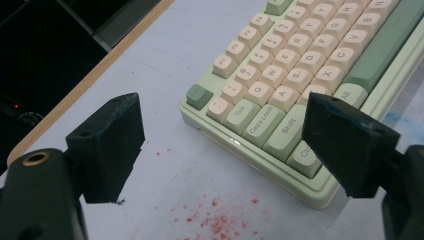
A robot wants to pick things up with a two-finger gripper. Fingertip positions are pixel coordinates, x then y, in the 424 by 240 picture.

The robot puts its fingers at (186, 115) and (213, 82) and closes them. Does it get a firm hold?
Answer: Yes

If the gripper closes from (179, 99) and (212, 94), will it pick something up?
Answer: No

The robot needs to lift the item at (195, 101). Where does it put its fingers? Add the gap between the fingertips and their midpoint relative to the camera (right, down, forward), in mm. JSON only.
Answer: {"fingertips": [[186, 113], [209, 82]], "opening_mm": 35, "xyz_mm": [-13, -20, 195]}

